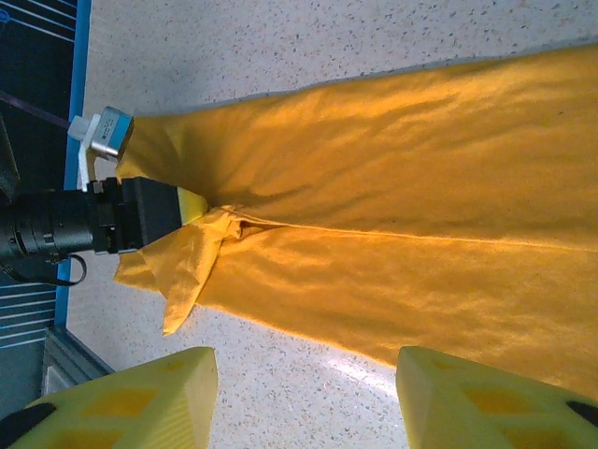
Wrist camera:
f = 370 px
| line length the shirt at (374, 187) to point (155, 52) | 35.1 cm |
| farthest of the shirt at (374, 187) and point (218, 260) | Point (218, 260) |
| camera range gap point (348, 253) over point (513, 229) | 6.7 cm |
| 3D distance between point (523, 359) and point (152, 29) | 51.8 cm |
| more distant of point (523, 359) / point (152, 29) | Point (152, 29) |
